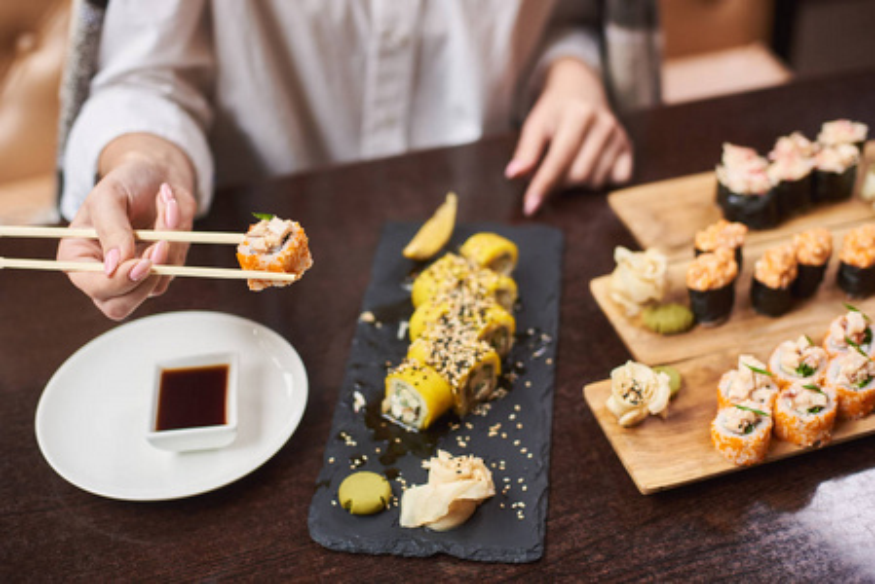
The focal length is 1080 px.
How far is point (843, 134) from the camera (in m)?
0.85
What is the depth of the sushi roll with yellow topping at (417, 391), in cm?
69.8
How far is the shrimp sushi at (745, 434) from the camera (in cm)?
64.6
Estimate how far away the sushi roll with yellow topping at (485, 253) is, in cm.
80.9
